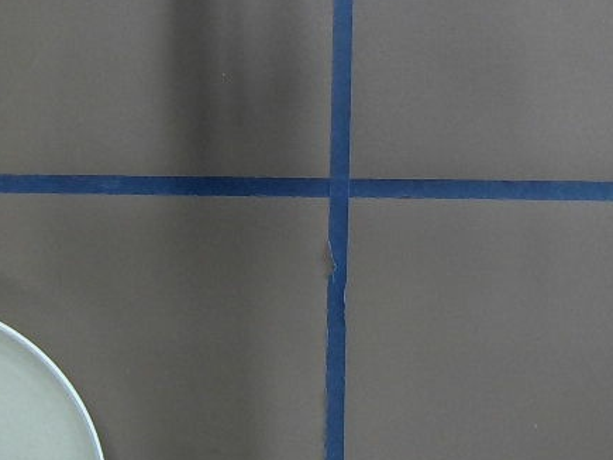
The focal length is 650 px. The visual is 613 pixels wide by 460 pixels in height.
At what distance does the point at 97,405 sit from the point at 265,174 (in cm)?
15.2

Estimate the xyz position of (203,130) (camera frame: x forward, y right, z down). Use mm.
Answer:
(343, -54, -52)

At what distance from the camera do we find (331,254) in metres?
0.342

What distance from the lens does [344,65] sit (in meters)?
0.340

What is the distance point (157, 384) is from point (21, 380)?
71 millimetres

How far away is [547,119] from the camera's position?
336mm

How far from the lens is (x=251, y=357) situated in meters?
0.344

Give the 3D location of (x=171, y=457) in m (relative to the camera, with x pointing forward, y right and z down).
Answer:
(0.348, -0.071, 0.120)

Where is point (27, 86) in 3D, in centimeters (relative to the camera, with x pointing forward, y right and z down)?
(34.6, -14.8, -7.6)

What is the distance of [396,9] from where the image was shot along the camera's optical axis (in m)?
0.338

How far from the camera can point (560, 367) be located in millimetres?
338

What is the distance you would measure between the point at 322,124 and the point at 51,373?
189mm

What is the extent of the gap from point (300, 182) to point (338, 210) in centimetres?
2.5

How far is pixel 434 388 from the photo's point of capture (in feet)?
1.119

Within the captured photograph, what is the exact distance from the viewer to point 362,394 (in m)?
0.342

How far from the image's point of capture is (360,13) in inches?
13.35

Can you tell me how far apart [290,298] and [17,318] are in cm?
14.7

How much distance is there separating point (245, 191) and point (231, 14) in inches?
3.67
